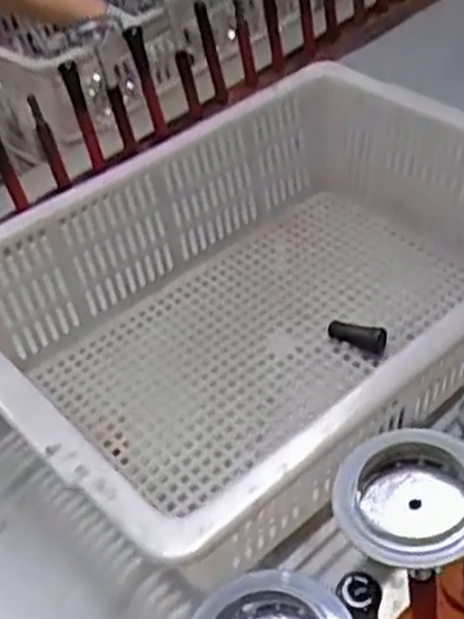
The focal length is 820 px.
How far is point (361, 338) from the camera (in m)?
0.73
